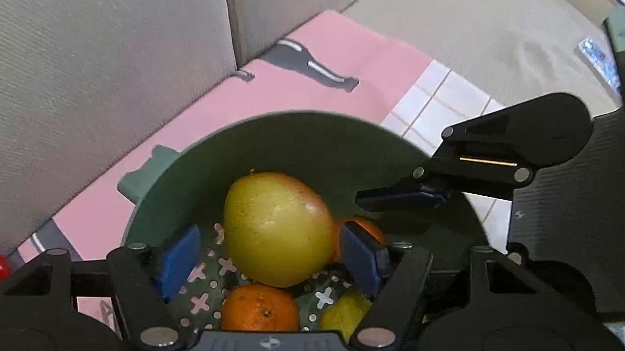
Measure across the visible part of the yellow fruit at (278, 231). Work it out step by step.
Physical size ≈ 6.0 cm
Edge pixels: (278, 173), (278, 286)
Size in pixels = 286 - 173 = 113 px
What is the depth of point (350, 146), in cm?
20.4
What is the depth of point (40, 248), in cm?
22.1
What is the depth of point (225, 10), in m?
0.297
